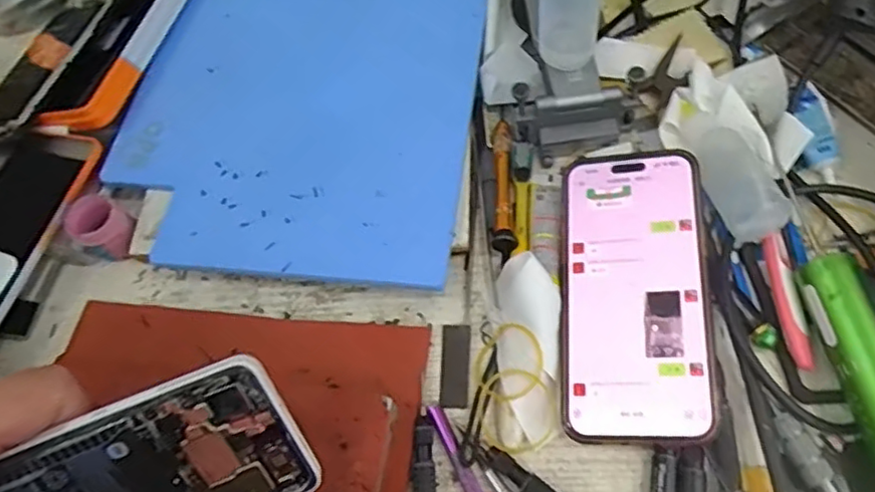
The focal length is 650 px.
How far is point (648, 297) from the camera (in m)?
0.358
